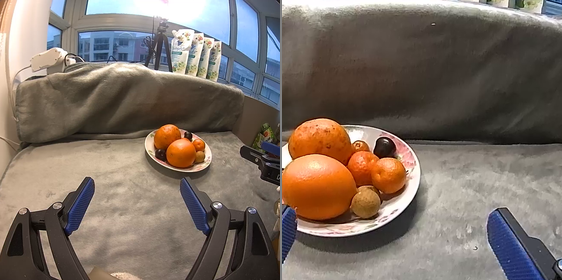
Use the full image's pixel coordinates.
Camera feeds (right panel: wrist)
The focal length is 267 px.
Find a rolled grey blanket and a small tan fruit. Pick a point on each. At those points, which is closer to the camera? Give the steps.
Rolled grey blanket: pixel (367, 63), depth ≈ 33.2 cm
Small tan fruit: pixel (366, 203), depth ≈ 24.3 cm
Depths: 24.3 < 33.2
Answer: small tan fruit
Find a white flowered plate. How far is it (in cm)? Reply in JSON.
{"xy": [405, 197], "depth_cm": 26.4}
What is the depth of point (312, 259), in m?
0.228
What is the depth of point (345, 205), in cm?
25.0
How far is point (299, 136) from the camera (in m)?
0.277
